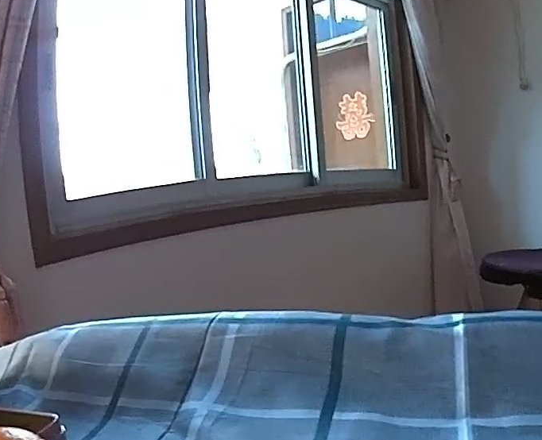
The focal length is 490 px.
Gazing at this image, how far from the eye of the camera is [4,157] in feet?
3.78

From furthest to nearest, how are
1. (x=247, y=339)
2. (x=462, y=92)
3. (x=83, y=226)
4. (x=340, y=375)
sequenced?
(x=462, y=92)
(x=83, y=226)
(x=247, y=339)
(x=340, y=375)

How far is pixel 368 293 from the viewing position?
2122 mm

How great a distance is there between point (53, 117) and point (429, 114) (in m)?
1.80

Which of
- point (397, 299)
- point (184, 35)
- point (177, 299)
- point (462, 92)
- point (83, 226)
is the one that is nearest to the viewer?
point (83, 226)

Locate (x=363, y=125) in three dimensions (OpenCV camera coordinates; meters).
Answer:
(0.438, -0.479, 2.364)

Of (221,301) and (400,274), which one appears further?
(400,274)

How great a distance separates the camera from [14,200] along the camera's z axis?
1.17m

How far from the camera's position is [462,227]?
7.840ft

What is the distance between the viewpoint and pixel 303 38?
198.1cm

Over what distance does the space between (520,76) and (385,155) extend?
2.837ft

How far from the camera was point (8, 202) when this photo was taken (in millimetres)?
1156

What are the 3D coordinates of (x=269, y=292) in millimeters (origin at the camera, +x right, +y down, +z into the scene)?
(-7, 262, 1750)

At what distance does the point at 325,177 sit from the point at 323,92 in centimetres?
40.7

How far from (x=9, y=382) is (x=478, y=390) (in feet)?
1.67

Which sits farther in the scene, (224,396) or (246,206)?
(246,206)

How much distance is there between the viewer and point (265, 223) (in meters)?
1.75

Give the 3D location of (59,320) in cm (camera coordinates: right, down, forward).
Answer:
(-59.1, 24.1, 124.0)

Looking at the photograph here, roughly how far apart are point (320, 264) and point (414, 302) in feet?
2.38

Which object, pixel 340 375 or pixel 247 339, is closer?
pixel 340 375

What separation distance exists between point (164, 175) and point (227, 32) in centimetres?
62.6

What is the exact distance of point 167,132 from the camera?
1.63 meters

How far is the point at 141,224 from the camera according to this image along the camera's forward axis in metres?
1.43
